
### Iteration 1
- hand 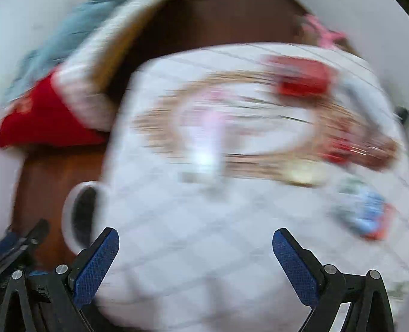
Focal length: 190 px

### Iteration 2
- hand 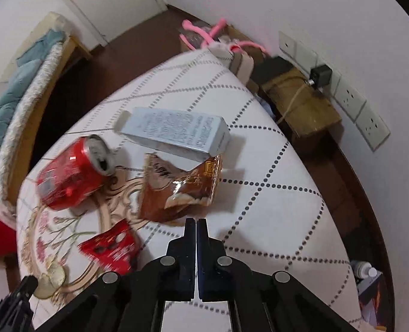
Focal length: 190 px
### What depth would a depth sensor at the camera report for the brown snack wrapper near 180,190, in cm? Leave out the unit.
14.1

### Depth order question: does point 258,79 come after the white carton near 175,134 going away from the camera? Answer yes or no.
yes

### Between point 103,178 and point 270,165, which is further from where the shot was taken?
point 103,178

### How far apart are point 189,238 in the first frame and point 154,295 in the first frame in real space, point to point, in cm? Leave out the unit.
10.3

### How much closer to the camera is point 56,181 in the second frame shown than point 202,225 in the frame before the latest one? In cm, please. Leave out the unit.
7.7

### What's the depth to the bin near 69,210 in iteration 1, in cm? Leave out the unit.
52.3

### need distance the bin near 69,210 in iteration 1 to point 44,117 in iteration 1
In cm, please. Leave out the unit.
55.2

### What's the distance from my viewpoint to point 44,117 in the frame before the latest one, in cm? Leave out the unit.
66.2

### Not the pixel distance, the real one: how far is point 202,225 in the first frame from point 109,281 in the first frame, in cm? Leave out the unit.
18.8

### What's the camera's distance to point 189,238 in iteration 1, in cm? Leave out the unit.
22.9

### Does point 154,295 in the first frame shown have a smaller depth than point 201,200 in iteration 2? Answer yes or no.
no

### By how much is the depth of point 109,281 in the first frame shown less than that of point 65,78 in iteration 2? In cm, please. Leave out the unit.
141.6

